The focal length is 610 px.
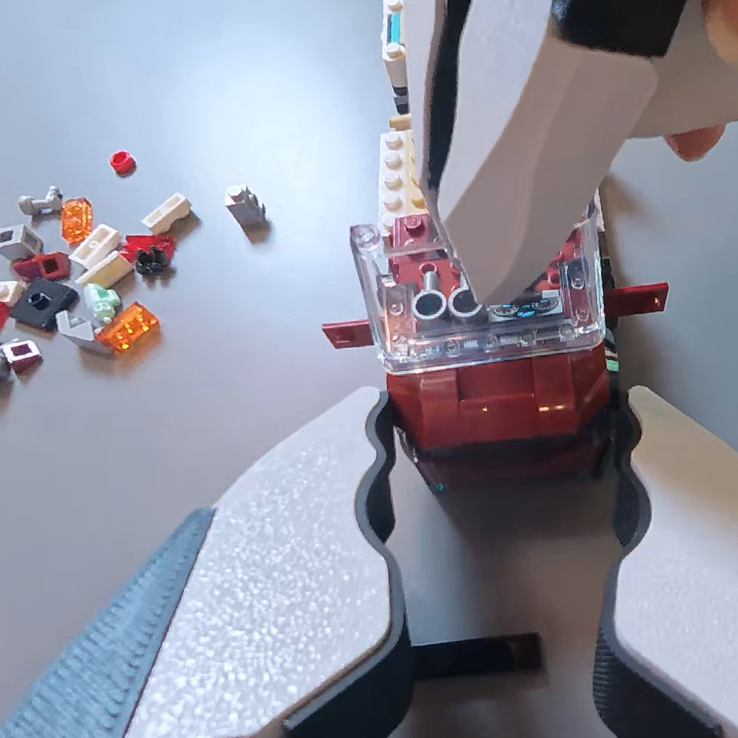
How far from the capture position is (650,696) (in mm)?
59

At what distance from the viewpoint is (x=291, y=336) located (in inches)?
7.84

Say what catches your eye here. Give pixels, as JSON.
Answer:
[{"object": "clear canopy", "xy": [487, 338]}]

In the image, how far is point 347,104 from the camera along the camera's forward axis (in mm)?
244

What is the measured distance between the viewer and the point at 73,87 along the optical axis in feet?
0.968

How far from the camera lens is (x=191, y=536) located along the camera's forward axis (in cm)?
9.2

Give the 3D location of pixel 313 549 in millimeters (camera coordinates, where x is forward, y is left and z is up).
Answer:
(86, 7, -26)

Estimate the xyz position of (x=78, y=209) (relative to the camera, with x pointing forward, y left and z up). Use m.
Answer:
(0.252, 0.096, 0.052)

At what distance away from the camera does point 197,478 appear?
184mm

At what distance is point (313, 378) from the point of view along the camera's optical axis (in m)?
0.189

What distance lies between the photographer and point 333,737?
0.067m
